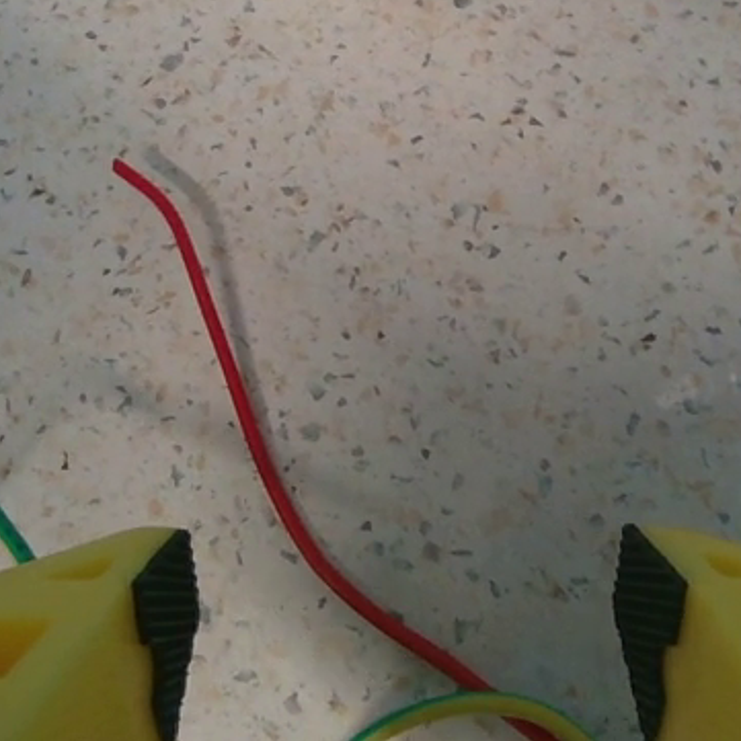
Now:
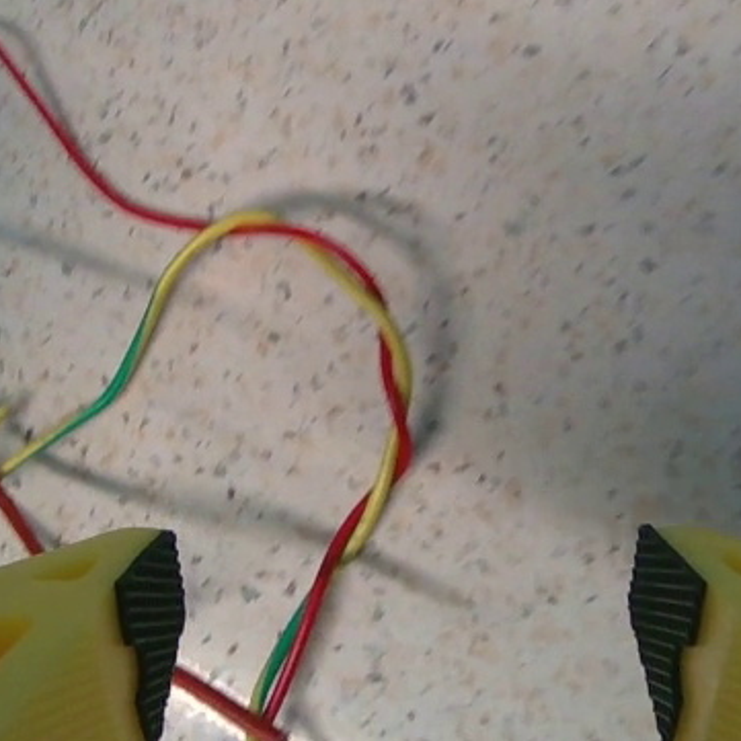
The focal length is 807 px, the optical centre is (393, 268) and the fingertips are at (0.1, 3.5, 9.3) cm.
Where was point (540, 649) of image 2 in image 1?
out of view
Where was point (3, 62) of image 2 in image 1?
[167, 230]
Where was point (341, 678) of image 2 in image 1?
out of view
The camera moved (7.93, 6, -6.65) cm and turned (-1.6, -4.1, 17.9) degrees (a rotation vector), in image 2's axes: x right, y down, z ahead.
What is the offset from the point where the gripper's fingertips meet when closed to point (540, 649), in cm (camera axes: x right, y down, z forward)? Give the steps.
Match in image 1: out of view, so can't triangulate
Estimated depth ≈ 14.7 cm
Right of the camera = (x − centre x) × depth ÷ focal length = (540 − 393) × 14.7 ÷ 807 = 2.7 cm
Down from the camera = (y − centre y) × depth ÷ focal length = (649 − 268) × 14.7 ÷ 807 = 6.9 cm
Offset = (right, down, depth) − fingertips = (2.7, 6.9, 14.7) − (0.1, 3.5, 9.3) = (2.6, 3.4, 5.4) cm
If I closed now, would that point be between the fingertips? no
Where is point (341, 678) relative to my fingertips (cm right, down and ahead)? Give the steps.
Match in image 1: out of view, so can't triangulate
Estimated depth ≈ 15.9 cm
Right of the camera = (x − centre x) × depth ÷ focal length = (341 − 393) × 15.9 ÷ 807 = -1.0 cm
Down from the camera = (y − centre y) × depth ÷ focal length = (678 − 268) × 15.9 ÷ 807 = 8.1 cm
Offset = (right, down, depth) − fingertips = (-1.0, 8.1, 15.9) − (0.1, 3.5, 9.3) = (-1.1, 4.6, 6.6) cm
If I closed now, would that point be between the fingertips? no
